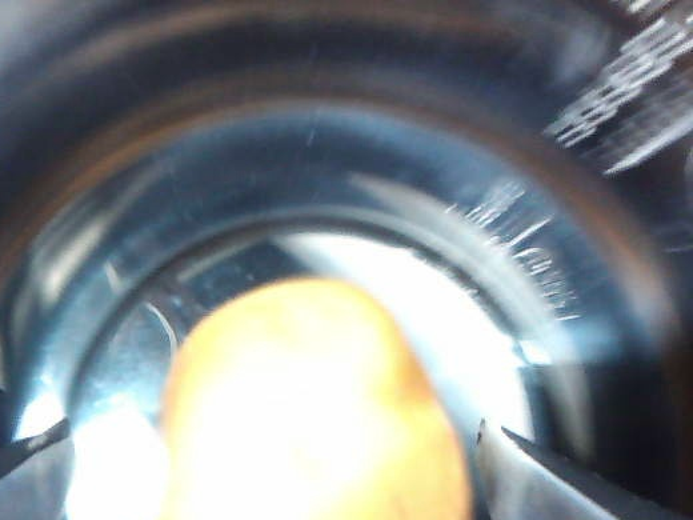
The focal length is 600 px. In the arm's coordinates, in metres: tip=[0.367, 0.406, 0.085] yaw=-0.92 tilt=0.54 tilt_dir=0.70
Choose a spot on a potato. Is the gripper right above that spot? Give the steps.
Potato: pixel (305, 452)
Going straight down, the gripper lands at: (276, 434)
Offset right in the picture ~ 0.006 m
Offset up in the picture ~ -0.002 m
Picture right, in the arm's axes = (cos(yaw), sin(yaw)) = (cos(-0.92), sin(-0.92)) = (0.606, -0.796)
Picture up, in the arm's axes = (-sin(yaw), cos(yaw)) = (0.796, 0.606)
Move = offset right * picture right + offset up * picture up = 0.006 * (0.606, -0.796) + (-0.002) * (0.796, 0.606) = (0.002, -0.006) m
New position = tip + move = (0.367, 0.406) + (0.002, -0.006) = (0.369, 0.400) m
Distance to move = sqrt(0.002**2 + (-0.006)**2) = 0.006 m
Lined up (within 0.02 m)? 0.006 < 0.02, so yes
